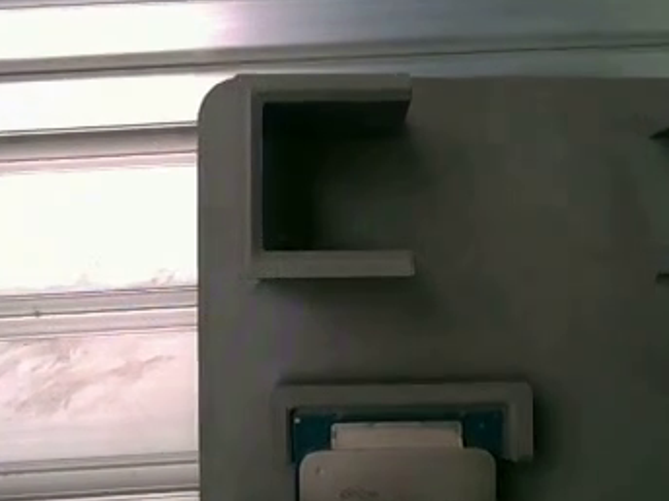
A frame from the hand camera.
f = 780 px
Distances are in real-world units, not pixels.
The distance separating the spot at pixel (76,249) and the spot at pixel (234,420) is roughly 56 millimeters.
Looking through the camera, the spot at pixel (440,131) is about 182 millimeters away.
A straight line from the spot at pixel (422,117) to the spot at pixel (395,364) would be 59 millimeters long.
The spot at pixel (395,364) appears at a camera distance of 181 millimeters.
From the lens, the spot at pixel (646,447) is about 179 millimeters away.
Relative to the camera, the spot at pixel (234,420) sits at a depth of 181 millimeters.
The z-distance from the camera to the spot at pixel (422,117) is 183 millimeters.
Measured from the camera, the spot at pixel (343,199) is 182 millimeters away.
